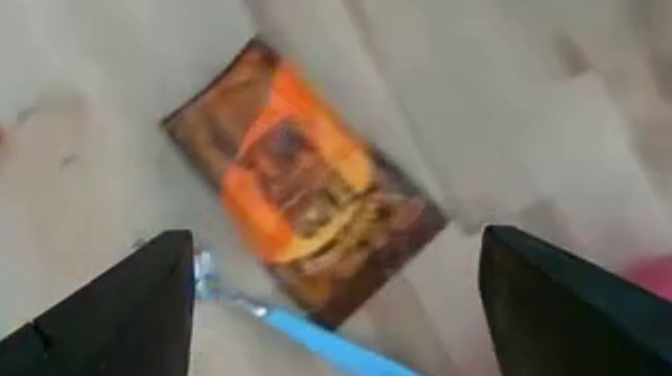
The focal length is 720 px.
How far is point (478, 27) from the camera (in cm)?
33.6
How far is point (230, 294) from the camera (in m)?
0.33
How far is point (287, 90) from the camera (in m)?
0.32
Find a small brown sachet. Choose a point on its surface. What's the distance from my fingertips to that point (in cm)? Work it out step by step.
Where the fingertips would meet: pixel (354, 266), depth ≈ 10.9 cm
Small brown sachet: pixel (309, 184), depth ≈ 32.1 cm
Forward = object depth - fingertip depth = 32.1 - 10.9 = 21.2 cm
Right of the fingertips ≈ 0.0 cm
Down from the fingertips ≈ -0.1 cm
Total distance = sqrt(forward^2 + right^2 + down^2) = sqrt(21.2^2 + 0.0^2 + (-0.1)^2) = 21.2 cm
